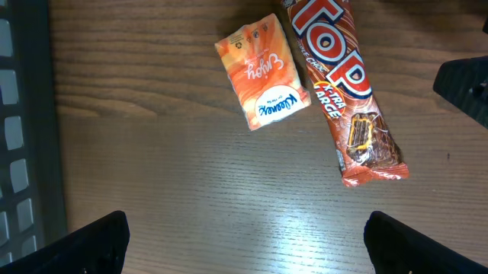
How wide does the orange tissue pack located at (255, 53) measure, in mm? roughly 47 mm
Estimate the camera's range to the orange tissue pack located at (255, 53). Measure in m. roughly 0.186 m
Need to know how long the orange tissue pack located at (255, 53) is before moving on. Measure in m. roughly 0.075 m
